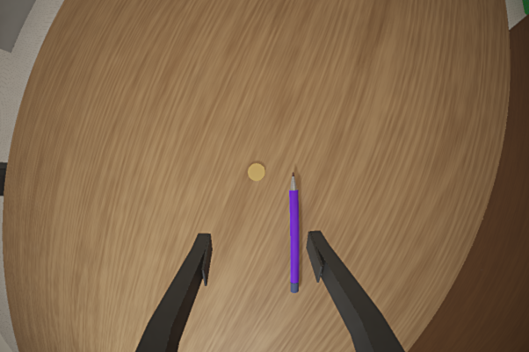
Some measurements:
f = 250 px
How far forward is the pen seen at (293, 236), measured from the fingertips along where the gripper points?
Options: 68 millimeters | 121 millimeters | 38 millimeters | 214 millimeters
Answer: 68 millimeters
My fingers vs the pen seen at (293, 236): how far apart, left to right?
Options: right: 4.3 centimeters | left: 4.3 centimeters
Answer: right: 4.3 centimeters
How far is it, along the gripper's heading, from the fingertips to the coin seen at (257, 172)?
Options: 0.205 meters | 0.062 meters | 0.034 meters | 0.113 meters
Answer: 0.113 meters
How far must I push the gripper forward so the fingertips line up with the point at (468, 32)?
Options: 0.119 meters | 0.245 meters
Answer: 0.119 meters
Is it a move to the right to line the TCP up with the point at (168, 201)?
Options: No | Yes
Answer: No
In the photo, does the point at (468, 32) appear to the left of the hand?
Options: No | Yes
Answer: No
